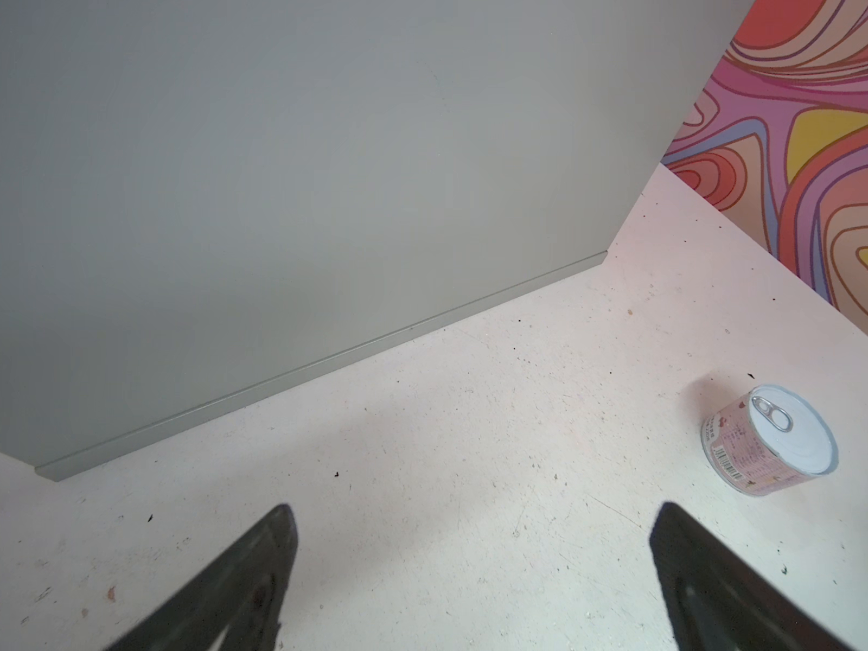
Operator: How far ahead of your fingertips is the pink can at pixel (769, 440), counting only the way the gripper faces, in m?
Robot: About 0.157 m along the axis.
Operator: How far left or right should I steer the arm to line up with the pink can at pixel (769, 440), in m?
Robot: 0.240 m right, approximately.
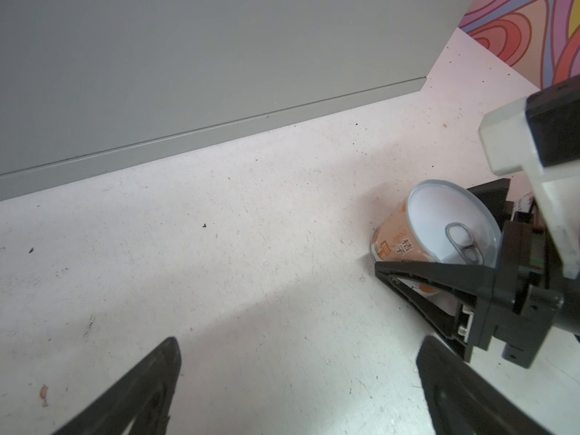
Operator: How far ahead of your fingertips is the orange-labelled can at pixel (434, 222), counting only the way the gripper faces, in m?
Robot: About 0.094 m along the axis.
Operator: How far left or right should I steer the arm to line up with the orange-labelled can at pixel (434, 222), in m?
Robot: 0.101 m right, approximately.
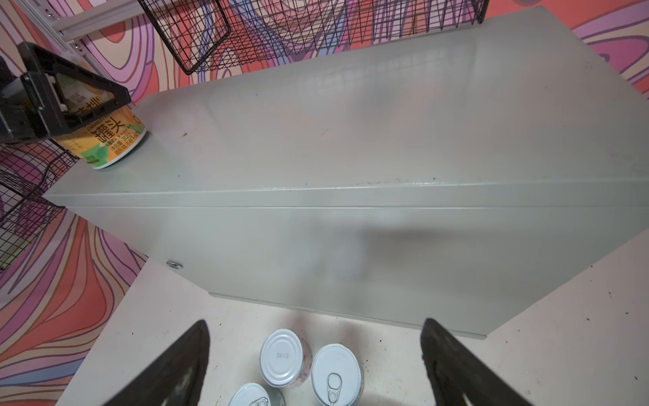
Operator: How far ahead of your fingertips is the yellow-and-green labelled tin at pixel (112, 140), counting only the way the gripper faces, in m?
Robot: About 0.198 m along the axis.
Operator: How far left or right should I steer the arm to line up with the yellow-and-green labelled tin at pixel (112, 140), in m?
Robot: 0.219 m left, approximately.
